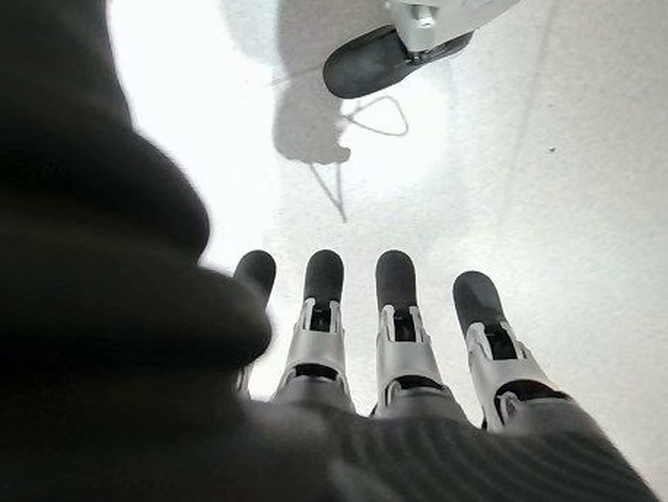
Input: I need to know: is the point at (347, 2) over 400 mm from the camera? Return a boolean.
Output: true
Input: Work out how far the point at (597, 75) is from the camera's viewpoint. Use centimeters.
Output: In camera coordinates, the point at (597, 75) has a depth of 54.8 cm.
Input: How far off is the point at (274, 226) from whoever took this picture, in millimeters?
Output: The distance from the camera to the point at (274, 226) is 589 mm.
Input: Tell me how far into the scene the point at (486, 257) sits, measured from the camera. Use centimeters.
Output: Looking through the camera, the point at (486, 257) is about 60.1 cm away.
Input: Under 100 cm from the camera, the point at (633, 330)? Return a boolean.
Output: true
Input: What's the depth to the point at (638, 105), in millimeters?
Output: The depth of the point at (638, 105) is 556 mm.
